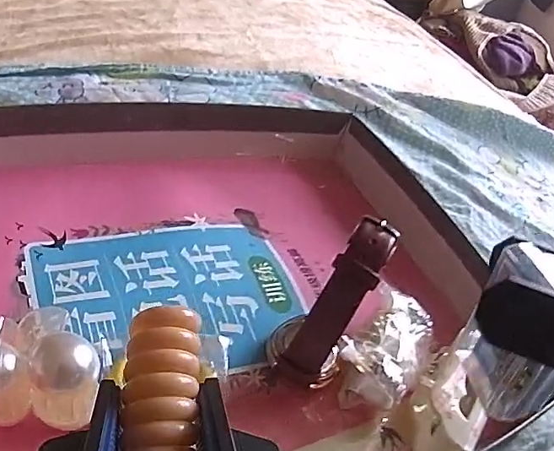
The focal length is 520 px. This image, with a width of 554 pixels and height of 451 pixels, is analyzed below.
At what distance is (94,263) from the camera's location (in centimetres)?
22.1

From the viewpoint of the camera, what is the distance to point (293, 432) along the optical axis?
19.2 centimetres

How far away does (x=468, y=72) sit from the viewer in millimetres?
718

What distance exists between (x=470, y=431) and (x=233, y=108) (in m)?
0.217

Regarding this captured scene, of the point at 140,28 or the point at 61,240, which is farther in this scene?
the point at 140,28

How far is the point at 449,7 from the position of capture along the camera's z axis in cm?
158.2

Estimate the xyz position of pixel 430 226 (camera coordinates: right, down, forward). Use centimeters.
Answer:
(9.2, -0.1, 29.9)

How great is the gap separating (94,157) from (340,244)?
146 mm

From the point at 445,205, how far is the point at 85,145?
0.828ft

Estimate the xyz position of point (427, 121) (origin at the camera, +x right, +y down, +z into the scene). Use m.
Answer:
(0.149, -0.101, 0.484)

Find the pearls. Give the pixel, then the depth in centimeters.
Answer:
(63,365), 14.4 centimeters

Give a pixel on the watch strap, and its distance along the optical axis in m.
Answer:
(342,293), 0.179 m

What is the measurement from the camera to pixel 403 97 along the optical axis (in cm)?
51.1

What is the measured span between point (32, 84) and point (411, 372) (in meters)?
0.294

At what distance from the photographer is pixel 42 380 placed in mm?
140

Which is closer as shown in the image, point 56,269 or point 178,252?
point 56,269

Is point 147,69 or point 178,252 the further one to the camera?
point 147,69

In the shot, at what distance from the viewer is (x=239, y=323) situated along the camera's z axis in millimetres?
223

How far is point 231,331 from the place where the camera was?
0.717 ft

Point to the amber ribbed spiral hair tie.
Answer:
(158, 403)
